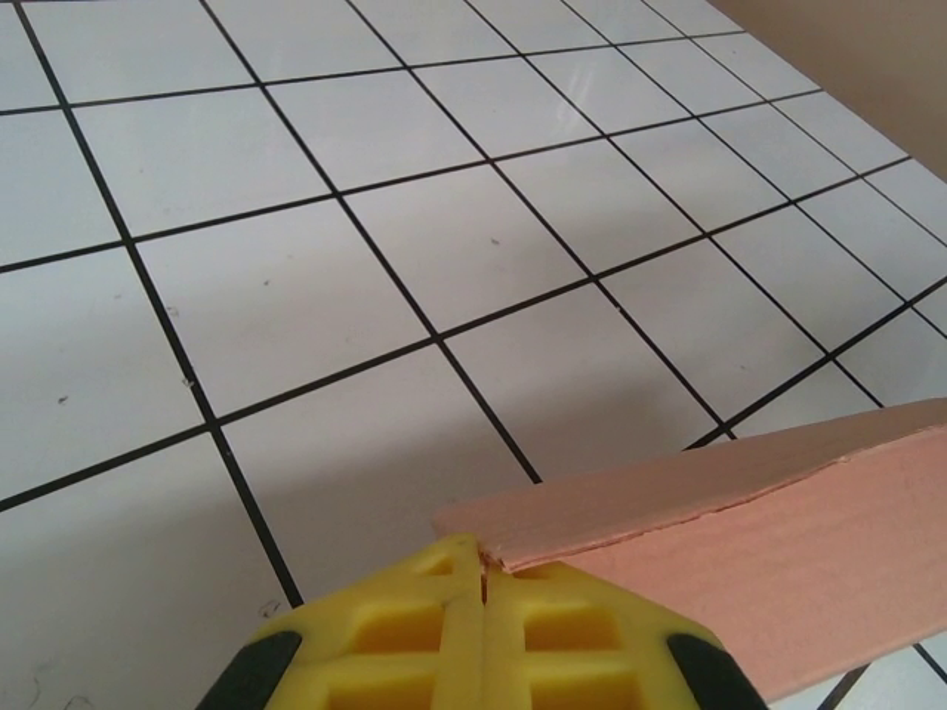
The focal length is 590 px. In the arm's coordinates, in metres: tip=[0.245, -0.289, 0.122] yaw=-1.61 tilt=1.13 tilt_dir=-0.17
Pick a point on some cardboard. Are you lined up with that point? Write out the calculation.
Cardboard: pixel (796, 540)
Spot straight below the gripper: (381, 683)
Gap right in the picture ≈ 0.069 m
Gap up in the picture ≈ 0.014 m
Picture right, in the arm's axes = (cos(yaw), sin(yaw)) = (cos(-1.61), sin(-1.61)) = (-0.039, -0.999)
Picture up, in the arm's axes = (-sin(yaw), cos(yaw)) = (0.999, -0.039)
Move = gap right × picture right + gap up × picture up = 0.069 × (-0.039, -0.999) + 0.014 × (0.999, -0.039) = (0.011, -0.069) m
Goal = tip + move = (0.245, -0.289) + (0.011, -0.069) = (0.256, -0.358) m
Length of the move = √(0.011² + (-0.069)²) = 0.070 m
Lined up (within 0.02 m)? 0.070 ≥ 0.02, so no
